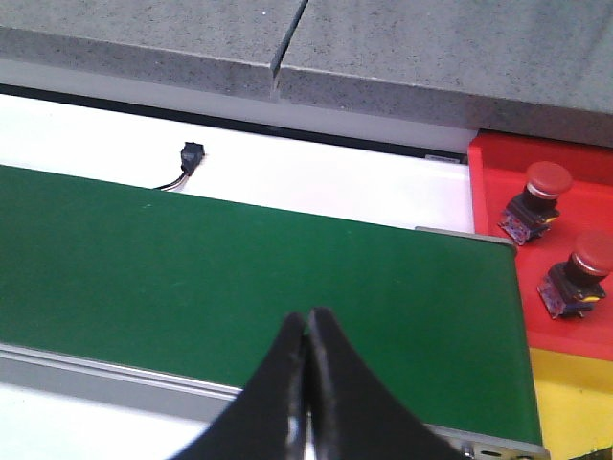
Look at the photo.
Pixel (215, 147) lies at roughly 53.5 cm from the camera.
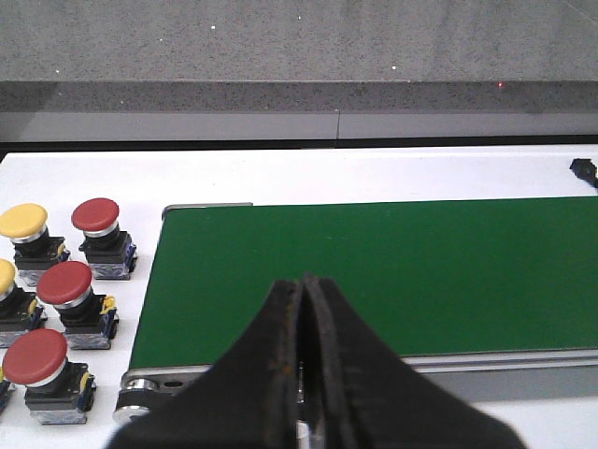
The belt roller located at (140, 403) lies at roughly 27.8 cm from the camera.
